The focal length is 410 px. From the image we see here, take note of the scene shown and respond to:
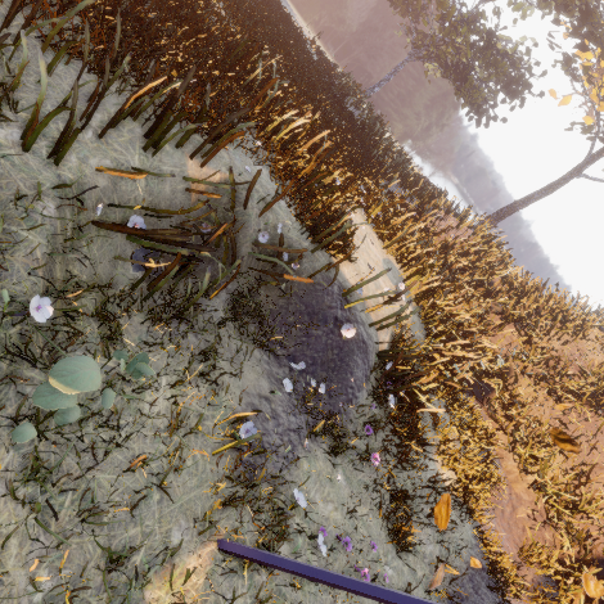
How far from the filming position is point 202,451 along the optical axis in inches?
187

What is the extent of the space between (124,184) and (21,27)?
74.5 inches

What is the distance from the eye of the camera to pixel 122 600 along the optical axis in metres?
3.48

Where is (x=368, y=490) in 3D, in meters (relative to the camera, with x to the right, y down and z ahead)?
(1.13, 3.24, 7.10)

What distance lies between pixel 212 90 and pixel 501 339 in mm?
13160

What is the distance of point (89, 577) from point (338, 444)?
4292 millimetres

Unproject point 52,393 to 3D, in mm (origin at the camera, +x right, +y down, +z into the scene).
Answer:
(-1758, 646, 2836)

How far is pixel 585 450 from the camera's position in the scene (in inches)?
534

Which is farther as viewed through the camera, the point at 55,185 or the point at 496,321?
the point at 496,321

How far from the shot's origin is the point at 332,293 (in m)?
7.89

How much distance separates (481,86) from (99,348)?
35047 millimetres

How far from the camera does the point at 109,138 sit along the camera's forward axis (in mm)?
4987

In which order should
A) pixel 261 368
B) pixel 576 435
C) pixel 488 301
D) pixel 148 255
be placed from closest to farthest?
1. pixel 148 255
2. pixel 261 368
3. pixel 576 435
4. pixel 488 301

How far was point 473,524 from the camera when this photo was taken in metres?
8.75

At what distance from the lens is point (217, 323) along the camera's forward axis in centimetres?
633

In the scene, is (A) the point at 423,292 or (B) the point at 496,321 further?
(B) the point at 496,321

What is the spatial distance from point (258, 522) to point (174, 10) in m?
9.68

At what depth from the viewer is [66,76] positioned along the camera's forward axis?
500 cm

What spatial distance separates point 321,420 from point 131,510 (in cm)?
344

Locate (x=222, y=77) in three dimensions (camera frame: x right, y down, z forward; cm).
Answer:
(-167, -471, 861)

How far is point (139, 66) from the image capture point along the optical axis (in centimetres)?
619

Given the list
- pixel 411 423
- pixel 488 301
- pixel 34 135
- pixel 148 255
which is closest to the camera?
pixel 34 135
